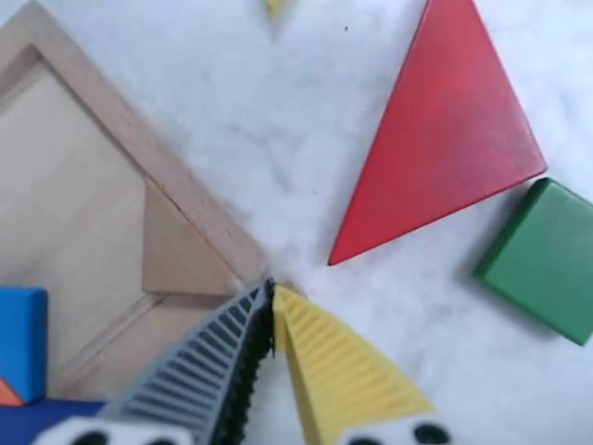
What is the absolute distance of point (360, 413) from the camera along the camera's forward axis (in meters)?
0.08

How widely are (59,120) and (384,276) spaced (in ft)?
0.39

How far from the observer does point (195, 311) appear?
136 millimetres

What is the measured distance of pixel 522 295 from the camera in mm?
123

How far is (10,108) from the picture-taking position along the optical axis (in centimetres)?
14.2

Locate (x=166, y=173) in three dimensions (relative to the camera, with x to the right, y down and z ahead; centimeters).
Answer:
(-4.2, -1.7, 13.5)

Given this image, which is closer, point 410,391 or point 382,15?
point 410,391

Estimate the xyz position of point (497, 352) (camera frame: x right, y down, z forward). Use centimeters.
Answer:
(6.1, 3.9, 12.7)

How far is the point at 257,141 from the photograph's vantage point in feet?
0.44

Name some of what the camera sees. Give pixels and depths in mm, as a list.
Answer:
- red triangle (446, 139): 126 mm
- pale wooden triangle (175, 255): 135 mm
- green square (546, 259): 123 mm
- tray (120, 139): 136 mm

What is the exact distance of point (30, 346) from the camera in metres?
0.14

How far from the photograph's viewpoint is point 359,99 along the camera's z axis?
131mm

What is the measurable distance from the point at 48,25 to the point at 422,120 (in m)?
0.13

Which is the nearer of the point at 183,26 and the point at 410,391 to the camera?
the point at 410,391

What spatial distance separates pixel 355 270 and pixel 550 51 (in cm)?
8.8

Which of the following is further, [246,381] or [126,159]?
[126,159]

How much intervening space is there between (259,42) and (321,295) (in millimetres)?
83

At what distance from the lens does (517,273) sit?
123 millimetres
